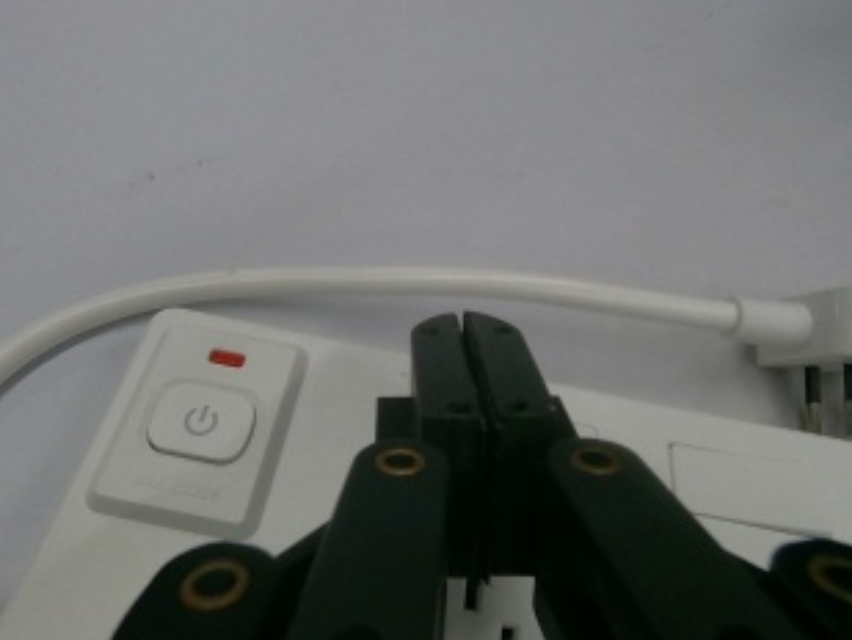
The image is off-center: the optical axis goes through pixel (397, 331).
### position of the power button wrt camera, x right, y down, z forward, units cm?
[-3.5, 1.5, 10.8]

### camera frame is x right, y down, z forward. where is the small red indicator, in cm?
[-3.3, 0.5, 11.5]

